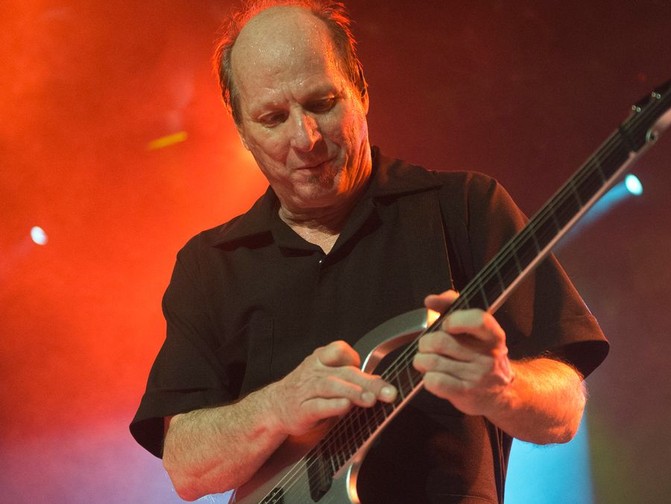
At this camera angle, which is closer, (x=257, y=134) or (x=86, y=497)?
(x=257, y=134)

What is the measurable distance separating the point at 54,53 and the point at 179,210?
3.29 ft

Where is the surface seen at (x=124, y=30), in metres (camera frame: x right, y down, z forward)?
(-1.10, -1.16, 4.04)

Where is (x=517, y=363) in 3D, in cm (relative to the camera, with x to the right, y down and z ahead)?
(36, 22, 150)

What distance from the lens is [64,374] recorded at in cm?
400

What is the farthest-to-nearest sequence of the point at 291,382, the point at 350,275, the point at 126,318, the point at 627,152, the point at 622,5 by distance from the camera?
the point at 126,318, the point at 622,5, the point at 350,275, the point at 291,382, the point at 627,152

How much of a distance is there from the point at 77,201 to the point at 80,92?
0.57 m

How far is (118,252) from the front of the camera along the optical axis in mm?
4122

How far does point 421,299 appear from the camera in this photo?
1763 mm

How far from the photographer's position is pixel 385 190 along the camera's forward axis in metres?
1.96

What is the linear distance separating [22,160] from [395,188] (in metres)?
2.68

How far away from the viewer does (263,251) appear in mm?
2023

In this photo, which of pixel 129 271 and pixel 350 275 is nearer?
pixel 350 275

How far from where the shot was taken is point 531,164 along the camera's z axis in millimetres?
3692

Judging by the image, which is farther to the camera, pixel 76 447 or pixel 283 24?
pixel 76 447

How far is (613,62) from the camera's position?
352 cm

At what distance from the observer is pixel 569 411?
5.23 ft

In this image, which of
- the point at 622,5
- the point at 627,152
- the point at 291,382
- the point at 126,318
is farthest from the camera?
the point at 126,318

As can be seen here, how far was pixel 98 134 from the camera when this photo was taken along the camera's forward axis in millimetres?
4070

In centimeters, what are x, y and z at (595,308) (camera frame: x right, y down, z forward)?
(124, 27, 356)

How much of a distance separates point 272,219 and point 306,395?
717 mm

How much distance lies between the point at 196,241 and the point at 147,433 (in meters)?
0.54

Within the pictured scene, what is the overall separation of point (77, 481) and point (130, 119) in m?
1.89
